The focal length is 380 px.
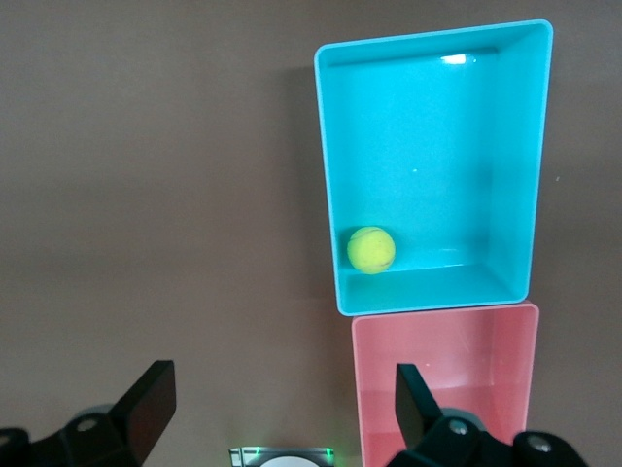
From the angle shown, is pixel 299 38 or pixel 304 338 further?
pixel 304 338

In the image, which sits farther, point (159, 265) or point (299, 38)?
point (159, 265)

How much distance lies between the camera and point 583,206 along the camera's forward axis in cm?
53.3

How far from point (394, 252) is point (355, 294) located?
8.0cm

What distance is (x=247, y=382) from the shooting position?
653 millimetres

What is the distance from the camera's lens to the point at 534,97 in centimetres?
40.8

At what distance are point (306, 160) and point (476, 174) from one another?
238 millimetres

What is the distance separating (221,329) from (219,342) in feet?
0.089

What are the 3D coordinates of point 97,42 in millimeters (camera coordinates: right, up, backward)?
(-278, 248, -479)

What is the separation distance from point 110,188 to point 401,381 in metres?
0.536

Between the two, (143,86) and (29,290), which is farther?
(29,290)

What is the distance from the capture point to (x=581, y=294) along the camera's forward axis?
57.8 centimetres

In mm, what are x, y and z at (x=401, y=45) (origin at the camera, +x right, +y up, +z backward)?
(96, 205, -405)

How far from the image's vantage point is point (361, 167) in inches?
20.72

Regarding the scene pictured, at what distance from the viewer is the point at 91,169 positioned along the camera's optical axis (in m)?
0.534

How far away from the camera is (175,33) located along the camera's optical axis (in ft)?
1.552

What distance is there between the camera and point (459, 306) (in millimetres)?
482

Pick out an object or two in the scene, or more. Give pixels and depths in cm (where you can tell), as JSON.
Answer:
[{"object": "ball", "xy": [370, 251], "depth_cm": 50.1}, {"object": "blue bin", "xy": [329, 174]}]
